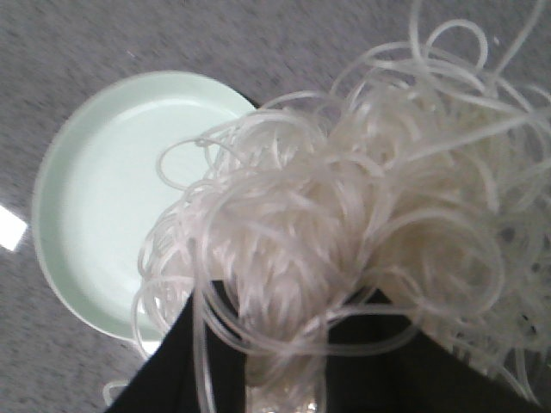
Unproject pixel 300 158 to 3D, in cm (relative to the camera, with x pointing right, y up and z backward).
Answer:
(0.8, 1.1, -12.6)

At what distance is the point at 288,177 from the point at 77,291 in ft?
0.719

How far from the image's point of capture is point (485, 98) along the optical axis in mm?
155

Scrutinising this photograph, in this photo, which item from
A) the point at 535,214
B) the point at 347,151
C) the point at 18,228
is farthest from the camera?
the point at 18,228

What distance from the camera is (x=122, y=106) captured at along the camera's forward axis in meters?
0.321

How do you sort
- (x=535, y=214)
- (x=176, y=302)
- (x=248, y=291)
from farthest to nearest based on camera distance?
(x=535, y=214) > (x=176, y=302) > (x=248, y=291)

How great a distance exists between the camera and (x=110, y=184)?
1.021ft

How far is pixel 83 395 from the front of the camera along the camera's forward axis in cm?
28.1

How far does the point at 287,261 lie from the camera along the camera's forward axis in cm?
9.7

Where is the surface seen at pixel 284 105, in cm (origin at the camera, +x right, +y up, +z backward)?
(0.9, 6.6, -30.8)

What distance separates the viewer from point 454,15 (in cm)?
31.0

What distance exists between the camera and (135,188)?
1.008ft

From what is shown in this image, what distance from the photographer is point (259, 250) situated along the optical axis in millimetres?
100

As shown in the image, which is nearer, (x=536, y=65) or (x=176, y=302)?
(x=176, y=302)

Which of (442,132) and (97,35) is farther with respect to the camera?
(97,35)

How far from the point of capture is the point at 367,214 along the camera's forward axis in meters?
0.115

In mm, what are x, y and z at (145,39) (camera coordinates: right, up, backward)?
(-103, 127, -345)

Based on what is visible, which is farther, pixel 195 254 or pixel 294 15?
pixel 294 15

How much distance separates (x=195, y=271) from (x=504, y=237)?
13.8cm

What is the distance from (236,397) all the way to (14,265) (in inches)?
11.73

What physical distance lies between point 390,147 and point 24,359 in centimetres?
29.2

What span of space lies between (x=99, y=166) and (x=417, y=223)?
263 millimetres

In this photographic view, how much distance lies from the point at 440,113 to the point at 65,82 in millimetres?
312
